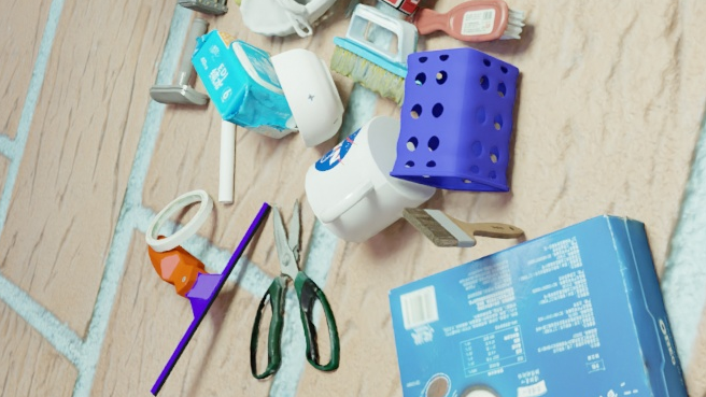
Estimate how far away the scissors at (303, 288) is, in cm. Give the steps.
Opposite edges: (297, 201), (316, 370)
Real span parallel to the image plane: about 18.5 cm
Apparent span = sqrt((316 - 297)^2 + (370 - 201)^2) = 170 px
Focal length: about 990 px
Depth = focal length * real span / apparent span = 990 * 18.5 / 170 = 107.7 cm
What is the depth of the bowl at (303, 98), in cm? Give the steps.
Opposite edges: (294, 48), (328, 139)
Real span parallel to the image plane: about 10.3 cm
Apparent span = sqrt((328 - 294)^2 + (139 - 48)^2) = 97 px
Depth = focal length * real span / apparent span = 990 * 10.3 / 97 = 105.1 cm
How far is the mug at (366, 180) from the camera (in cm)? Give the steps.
Opposite edges: (304, 191), (399, 127)
Real span parallel to the image plane: about 10.8 cm
Apparent span = sqrt((399 - 304)^2 + (191 - 127)^2) = 115 px
Depth = focal length * real span / apparent span = 990 * 10.8 / 115 = 93.0 cm
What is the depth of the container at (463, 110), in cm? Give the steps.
Opposite edges: (461, 47), (461, 191)
Real span parallel to the image plane: about 12.9 cm
Apparent span = 191 - 47 = 144 px
Depth = focal length * real span / apparent span = 990 * 12.9 / 144 = 88.7 cm
